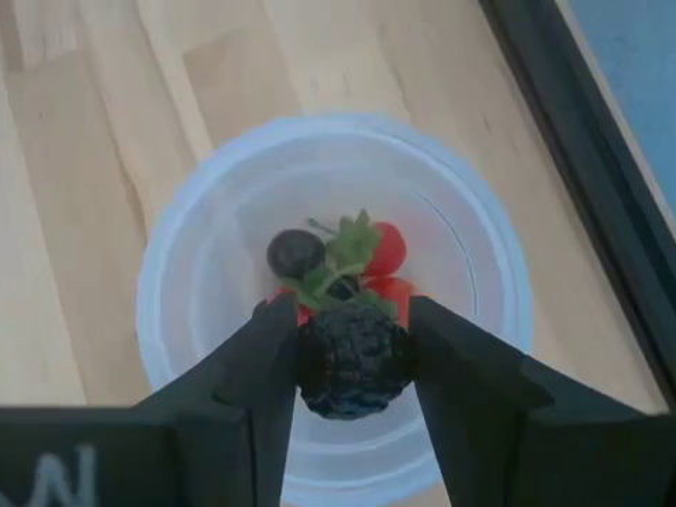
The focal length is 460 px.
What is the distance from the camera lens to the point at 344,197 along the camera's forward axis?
0.484 ft

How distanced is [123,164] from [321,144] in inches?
5.00

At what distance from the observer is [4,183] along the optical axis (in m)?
0.213

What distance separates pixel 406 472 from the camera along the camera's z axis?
117 mm

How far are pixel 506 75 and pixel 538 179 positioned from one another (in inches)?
1.99

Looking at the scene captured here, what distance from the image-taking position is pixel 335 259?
15.9cm

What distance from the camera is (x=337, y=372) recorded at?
9.4 centimetres

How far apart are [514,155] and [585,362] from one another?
92 millimetres

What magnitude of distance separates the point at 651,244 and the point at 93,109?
0.256 meters

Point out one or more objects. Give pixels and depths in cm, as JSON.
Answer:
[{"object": "tupperware", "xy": [464, 254], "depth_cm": 13.6}, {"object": "dark blackberry", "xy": [349, 361], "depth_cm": 9.4}]

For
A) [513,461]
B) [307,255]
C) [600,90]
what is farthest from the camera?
[600,90]

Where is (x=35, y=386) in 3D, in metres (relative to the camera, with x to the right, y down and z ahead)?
(-0.139, 0.061, 0.200)

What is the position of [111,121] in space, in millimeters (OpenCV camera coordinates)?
(-111, -64, 216)

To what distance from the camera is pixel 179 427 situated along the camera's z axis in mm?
36

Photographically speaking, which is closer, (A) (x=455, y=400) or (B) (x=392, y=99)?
(A) (x=455, y=400)

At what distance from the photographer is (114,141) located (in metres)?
0.214

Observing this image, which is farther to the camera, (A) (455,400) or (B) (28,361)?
(B) (28,361)

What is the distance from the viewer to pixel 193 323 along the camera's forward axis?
127mm
